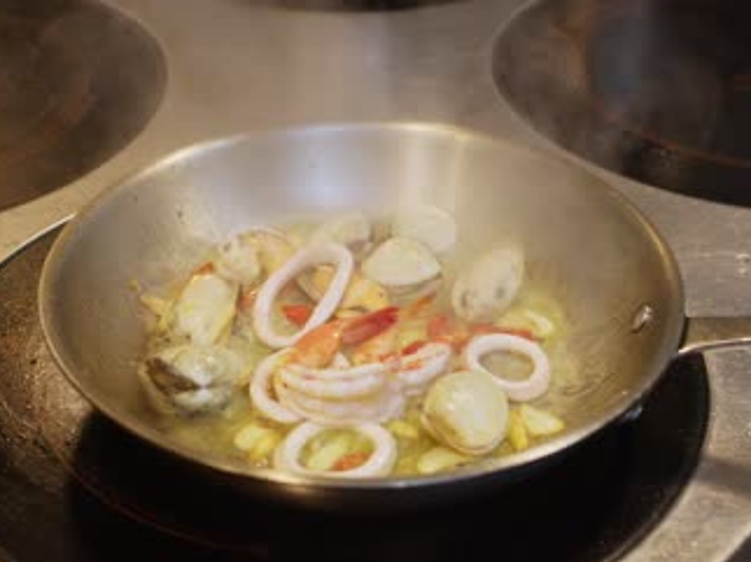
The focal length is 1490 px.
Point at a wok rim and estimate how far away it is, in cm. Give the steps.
Location: (392, 481)
Edge pixels: (38, 304), (682, 327)
Apparent size = sqrt((682 - 38)**2 + (327 - 304)**2) = 644 px
Real size ~ 24.6 cm
Distance = focal length * real size / apparent size = 1490 * 24.6 / 644 = 56.9 cm
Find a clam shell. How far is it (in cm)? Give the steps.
Location: (465, 411)
Edge pixels: (427, 392), (504, 432)
Apparent size = sqrt((504 - 427)**2 + (432 - 392)**2) = 87 px
Real size ~ 3.5 cm
Distance = focal length * real size / apparent size = 1490 * 3.5 / 87 = 59.9 cm
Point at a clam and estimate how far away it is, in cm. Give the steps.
Location: (192, 378)
Edge pixels: (143, 383), (246, 371)
Apparent size = sqrt((246 - 143)**2 + (383 - 371)**2) = 104 px
Real size ~ 4.2 cm
Distance = focal length * real size / apparent size = 1490 * 4.2 / 104 = 60.2 cm
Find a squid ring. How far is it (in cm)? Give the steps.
Location: (360, 472)
Edge pixels: (276, 451), (395, 451)
Apparent size = 395 - 276 = 119 px
Real size ~ 4.8 cm
Distance = focal length * real size / apparent size = 1490 * 4.8 / 119 = 60.1 cm
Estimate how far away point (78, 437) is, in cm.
62.4
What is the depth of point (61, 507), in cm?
59.4
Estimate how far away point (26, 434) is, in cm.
62.5
